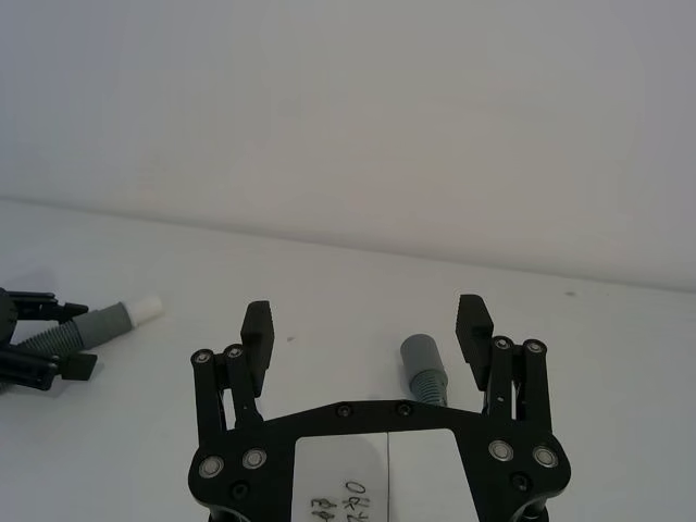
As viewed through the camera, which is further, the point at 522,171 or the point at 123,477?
the point at 522,171

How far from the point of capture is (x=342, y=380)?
327mm

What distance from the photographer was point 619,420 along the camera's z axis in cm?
29.1

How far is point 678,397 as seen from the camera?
31.0 centimetres

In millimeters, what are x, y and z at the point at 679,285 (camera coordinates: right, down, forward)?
(324, 24, 417)

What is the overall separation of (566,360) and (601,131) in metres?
0.195

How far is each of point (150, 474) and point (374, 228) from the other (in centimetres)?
30.4

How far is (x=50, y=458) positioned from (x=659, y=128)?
50.3 cm

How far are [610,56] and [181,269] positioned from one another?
43.5 cm

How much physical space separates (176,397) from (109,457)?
5.6cm

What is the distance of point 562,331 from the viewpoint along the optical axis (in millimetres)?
364

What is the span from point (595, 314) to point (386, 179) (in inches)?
9.13

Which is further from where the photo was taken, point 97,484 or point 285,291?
point 285,291

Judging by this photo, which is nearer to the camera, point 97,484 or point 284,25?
point 97,484

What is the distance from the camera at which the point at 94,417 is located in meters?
0.290

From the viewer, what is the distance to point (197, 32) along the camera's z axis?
40.8 cm

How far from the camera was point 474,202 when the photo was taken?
41.6cm

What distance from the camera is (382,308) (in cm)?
40.1

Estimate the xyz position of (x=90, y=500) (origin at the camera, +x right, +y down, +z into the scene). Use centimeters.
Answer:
(-15.0, 13.9, 24.5)

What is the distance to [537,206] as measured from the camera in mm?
407

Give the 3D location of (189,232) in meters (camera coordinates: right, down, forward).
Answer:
(-0.192, -0.034, 0.511)
